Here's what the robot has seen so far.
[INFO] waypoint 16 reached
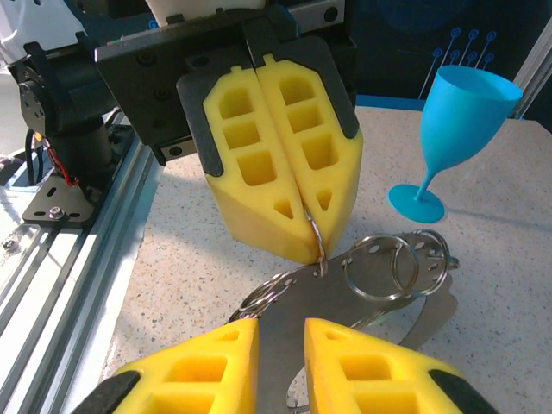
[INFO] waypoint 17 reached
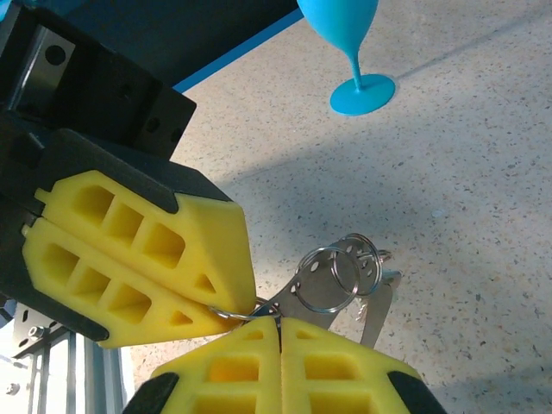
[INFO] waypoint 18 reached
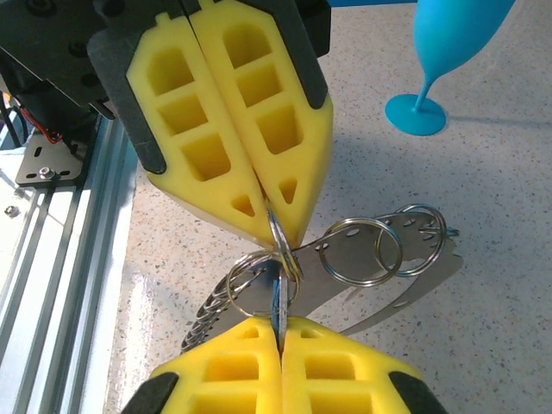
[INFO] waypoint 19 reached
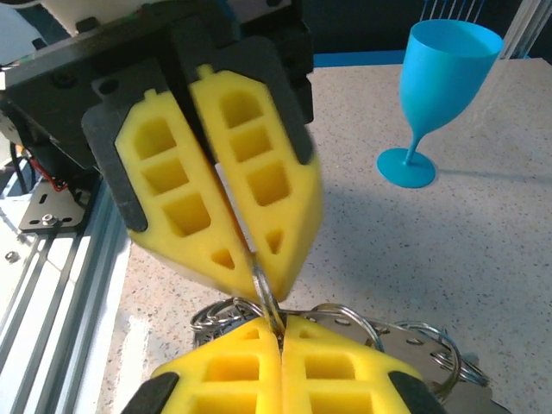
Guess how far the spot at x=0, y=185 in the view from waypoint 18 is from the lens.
roughly 35.9 centimeters

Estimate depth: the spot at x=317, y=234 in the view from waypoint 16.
roughly 9.6 centimeters

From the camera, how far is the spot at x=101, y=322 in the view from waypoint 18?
roughly 28.3 centimeters

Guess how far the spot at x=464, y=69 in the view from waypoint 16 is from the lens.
roughly 36.6 centimeters

